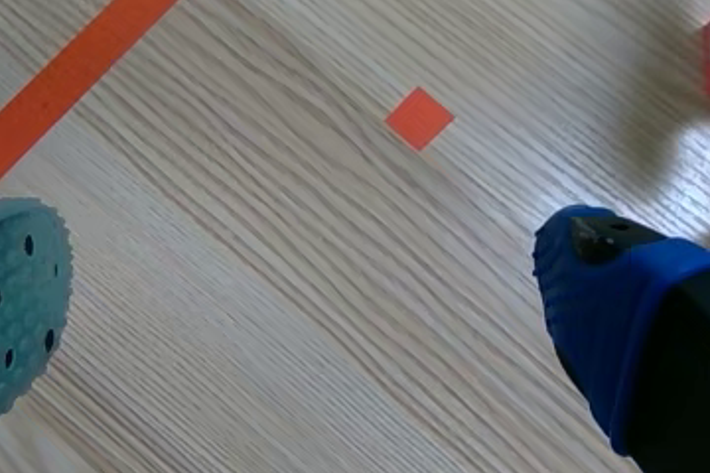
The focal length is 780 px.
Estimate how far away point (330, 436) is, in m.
0.282
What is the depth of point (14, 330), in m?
0.112
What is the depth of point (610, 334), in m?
0.105
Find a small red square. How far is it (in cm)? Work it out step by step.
Location: (417, 119)
Endpoints: (401, 137), (436, 102)
Size in pixels = √((436 − 401)² + (137 − 102)²) = 49 px
Physical size ≈ 2.0 cm
Distance from the camera = focal length × physical size / size in pixels = 780 × 2.0 / 49 = 31.8 cm
